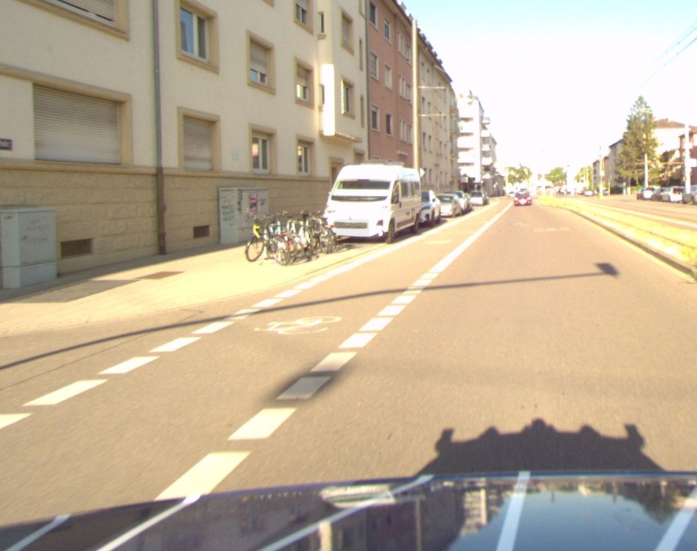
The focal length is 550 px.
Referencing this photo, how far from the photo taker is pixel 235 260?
49.1 feet

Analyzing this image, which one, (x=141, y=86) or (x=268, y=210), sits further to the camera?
(x=268, y=210)

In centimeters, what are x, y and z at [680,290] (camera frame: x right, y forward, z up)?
(526, 787, -35)

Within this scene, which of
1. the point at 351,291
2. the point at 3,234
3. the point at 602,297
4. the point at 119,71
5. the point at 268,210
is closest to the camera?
the point at 602,297

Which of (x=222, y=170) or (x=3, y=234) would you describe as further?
(x=222, y=170)

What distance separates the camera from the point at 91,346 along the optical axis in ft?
26.4

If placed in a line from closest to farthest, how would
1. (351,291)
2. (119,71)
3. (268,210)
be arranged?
1. (351,291)
2. (119,71)
3. (268,210)

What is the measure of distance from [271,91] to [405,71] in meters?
21.5

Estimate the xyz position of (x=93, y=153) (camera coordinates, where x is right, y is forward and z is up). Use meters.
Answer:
(-5.03, 13.71, 2.70)

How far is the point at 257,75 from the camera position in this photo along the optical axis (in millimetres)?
19967

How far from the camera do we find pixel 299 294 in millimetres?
10145

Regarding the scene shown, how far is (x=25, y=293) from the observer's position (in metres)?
11.8

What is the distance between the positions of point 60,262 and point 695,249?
540 inches

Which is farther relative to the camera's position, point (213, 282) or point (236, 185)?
point (236, 185)

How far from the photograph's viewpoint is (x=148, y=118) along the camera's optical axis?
14.9 metres

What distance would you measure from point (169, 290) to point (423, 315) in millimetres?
5334

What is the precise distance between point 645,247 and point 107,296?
10.9 metres

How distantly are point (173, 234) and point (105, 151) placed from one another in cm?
277

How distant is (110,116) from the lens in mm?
14006

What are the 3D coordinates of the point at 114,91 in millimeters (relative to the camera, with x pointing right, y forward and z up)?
(-4795, 13843, 4118)

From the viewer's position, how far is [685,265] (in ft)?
29.5

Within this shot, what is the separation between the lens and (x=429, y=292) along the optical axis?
9.21 meters

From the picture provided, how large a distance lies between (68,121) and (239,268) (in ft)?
14.3
